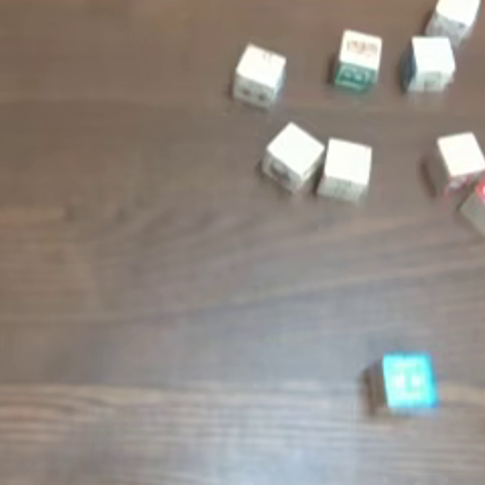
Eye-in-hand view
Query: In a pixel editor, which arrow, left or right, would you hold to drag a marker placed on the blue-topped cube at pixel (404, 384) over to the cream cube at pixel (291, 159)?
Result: left
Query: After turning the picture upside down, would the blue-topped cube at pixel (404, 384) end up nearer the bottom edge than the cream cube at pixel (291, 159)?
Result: no
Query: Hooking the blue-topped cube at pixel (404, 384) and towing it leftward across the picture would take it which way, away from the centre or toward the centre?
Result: toward the centre
